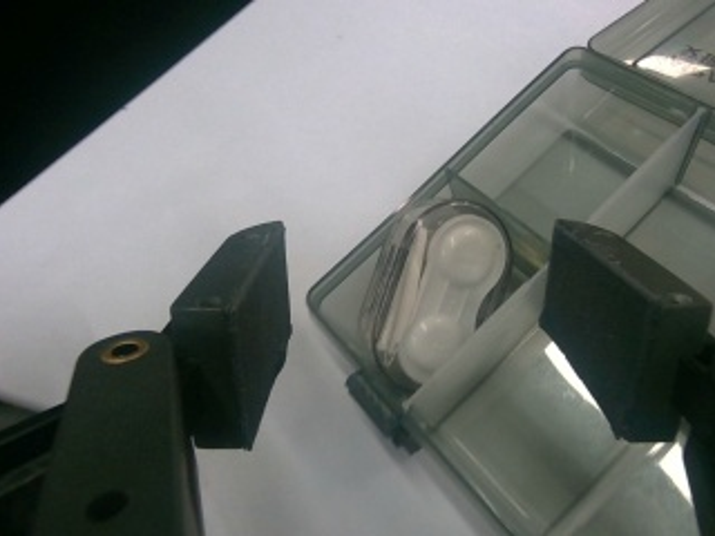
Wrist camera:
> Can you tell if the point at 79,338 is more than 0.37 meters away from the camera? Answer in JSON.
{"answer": false}
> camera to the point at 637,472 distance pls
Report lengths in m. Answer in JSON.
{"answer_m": 0.143}
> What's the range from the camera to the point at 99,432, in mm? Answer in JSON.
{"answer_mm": 59}
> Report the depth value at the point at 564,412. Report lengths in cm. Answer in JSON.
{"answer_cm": 15.6}
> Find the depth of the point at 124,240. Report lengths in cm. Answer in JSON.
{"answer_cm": 25.7}
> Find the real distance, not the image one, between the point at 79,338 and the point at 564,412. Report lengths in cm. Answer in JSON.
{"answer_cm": 21.8}
